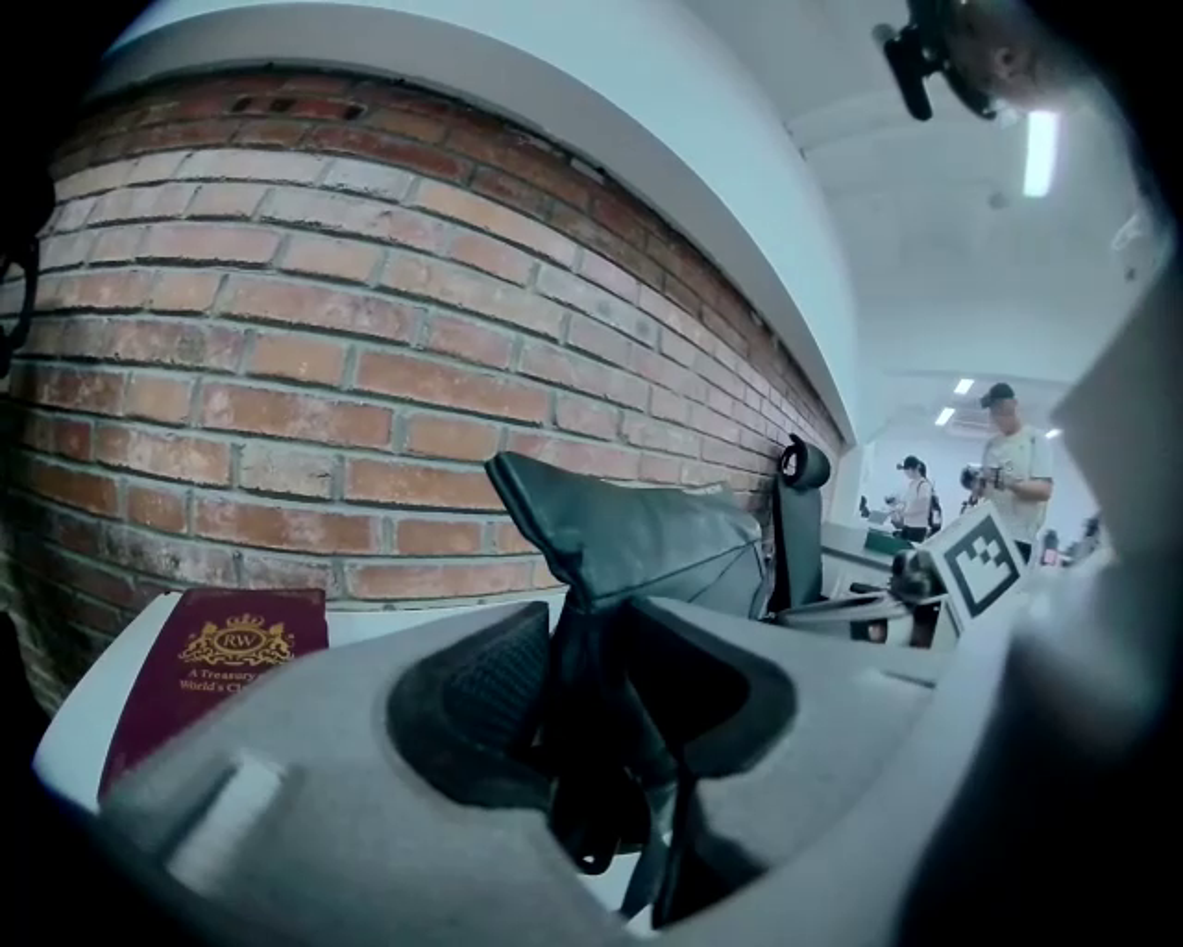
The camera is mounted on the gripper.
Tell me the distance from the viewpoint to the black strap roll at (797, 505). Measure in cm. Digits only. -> 76
